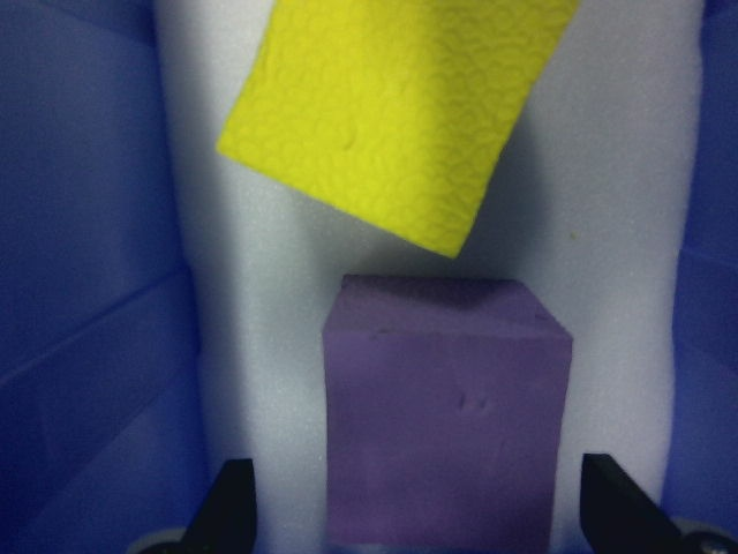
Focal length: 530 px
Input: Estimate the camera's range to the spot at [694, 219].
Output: 17.1 centimeters.
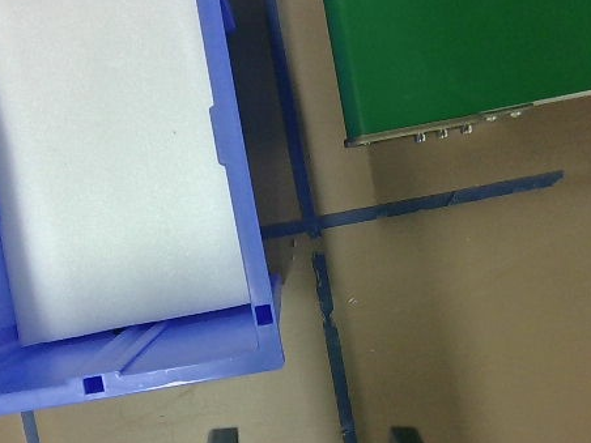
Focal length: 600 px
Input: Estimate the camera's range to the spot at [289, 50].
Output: 44.1 centimeters.
